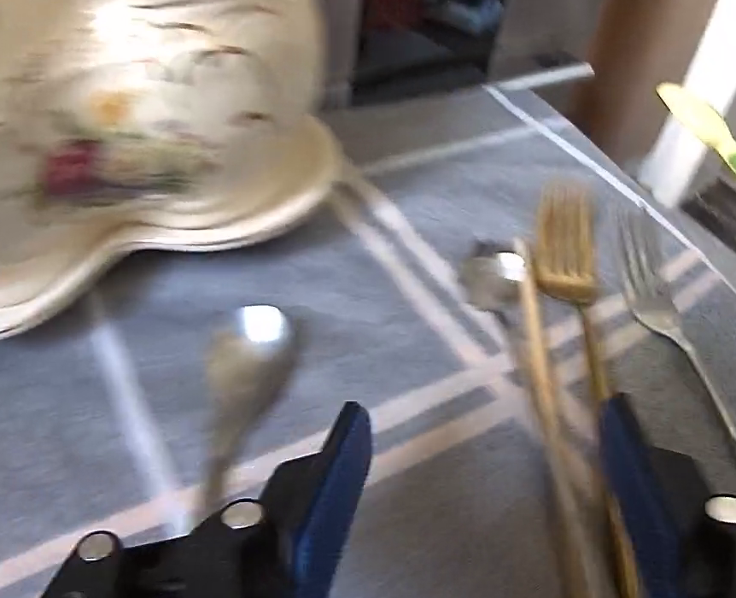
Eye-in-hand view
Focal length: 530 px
Where along the depth axis is the point at (565, 492), counting from the camera in cm?
Answer:
14.6 cm
Where along the depth axis is the point at (284, 430), counting from the camera in cm?
Answer:
16.0 cm
Where along the depth axis is the point at (668, 502), counting from the camera in cm?
Answer:
7.2 cm
Where along the depth axis is the point at (191, 303), counting from the camera in cm?
Answer:
18.9 cm
Where along the depth axis is the point at (678, 79), counting from the camera in cm?
Answer:
88.5 cm
